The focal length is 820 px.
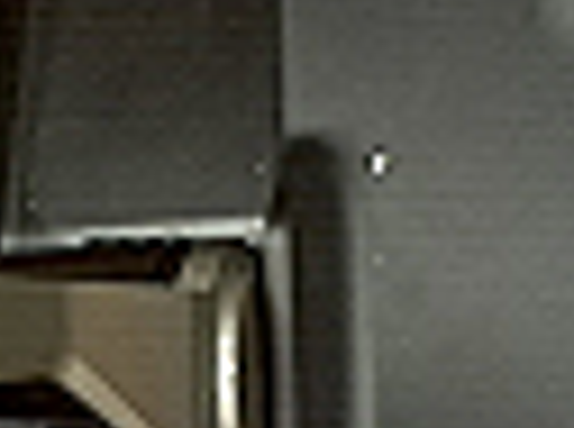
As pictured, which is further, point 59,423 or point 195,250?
point 195,250

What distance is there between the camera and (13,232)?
0.481m

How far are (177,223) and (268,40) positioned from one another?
11.4 centimetres

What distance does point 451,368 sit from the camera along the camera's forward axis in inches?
15.07

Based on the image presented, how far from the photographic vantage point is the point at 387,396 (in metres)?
0.385

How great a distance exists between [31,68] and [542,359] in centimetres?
34.6

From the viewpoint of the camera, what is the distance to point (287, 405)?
0.367 meters

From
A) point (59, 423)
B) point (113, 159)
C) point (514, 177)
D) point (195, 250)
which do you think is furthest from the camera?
point (113, 159)

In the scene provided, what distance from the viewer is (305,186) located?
412mm

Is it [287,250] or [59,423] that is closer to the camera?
[59,423]

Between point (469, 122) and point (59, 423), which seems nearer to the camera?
point (59, 423)

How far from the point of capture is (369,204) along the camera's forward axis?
405 millimetres

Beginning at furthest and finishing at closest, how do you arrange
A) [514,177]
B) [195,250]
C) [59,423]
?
[514,177]
[195,250]
[59,423]

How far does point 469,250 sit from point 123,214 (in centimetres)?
19.3

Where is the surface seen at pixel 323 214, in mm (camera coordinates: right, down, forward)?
(17, 0, 405)

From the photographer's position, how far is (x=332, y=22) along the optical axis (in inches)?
16.92

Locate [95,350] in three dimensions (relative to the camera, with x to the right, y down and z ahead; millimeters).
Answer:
(-65, 46, 272)

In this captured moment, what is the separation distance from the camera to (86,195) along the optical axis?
1.572 feet

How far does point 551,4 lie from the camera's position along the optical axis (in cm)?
40.8

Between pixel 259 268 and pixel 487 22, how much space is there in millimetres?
163

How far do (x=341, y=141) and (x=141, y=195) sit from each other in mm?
124

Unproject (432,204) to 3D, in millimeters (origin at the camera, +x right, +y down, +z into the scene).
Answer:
(67, -4, 400)
